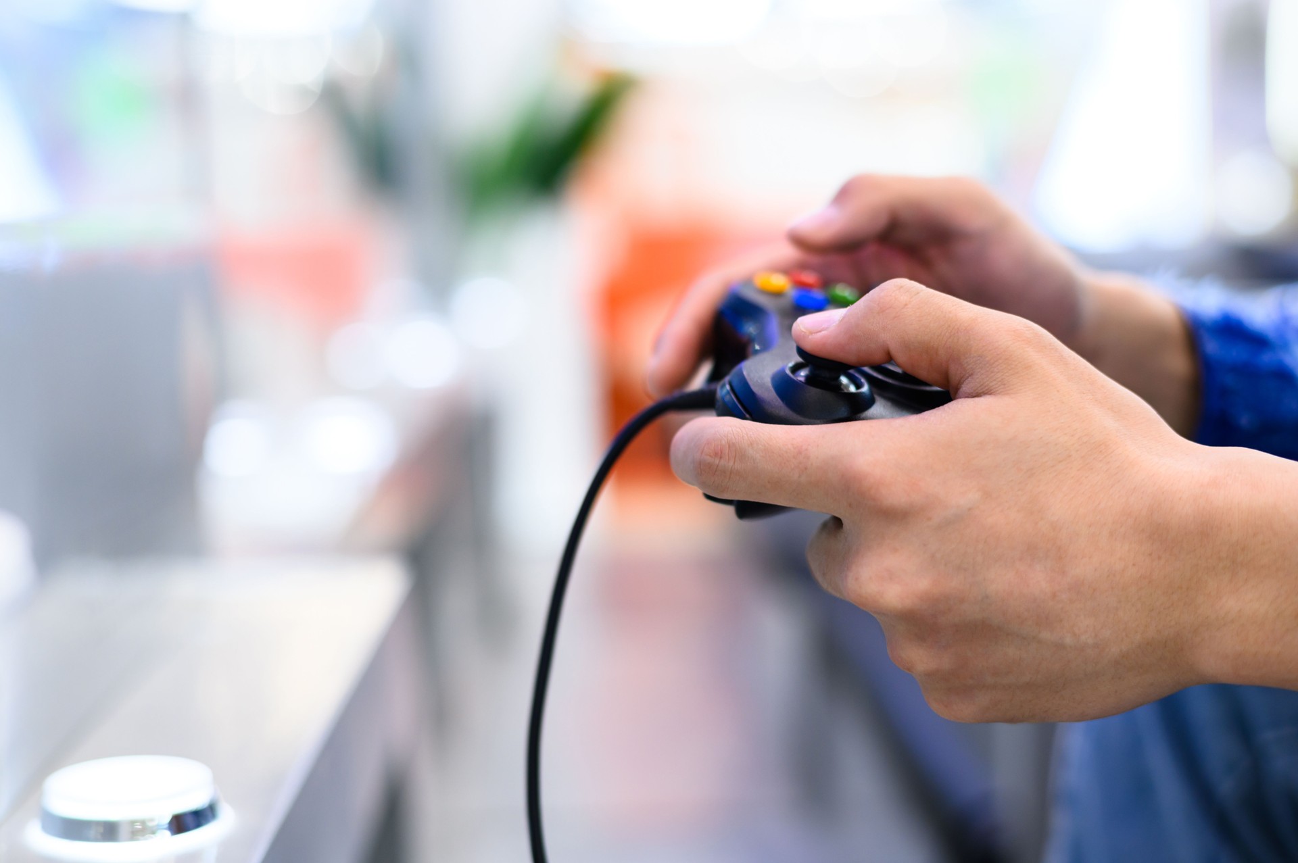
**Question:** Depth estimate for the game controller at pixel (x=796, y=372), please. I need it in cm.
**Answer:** 47.1

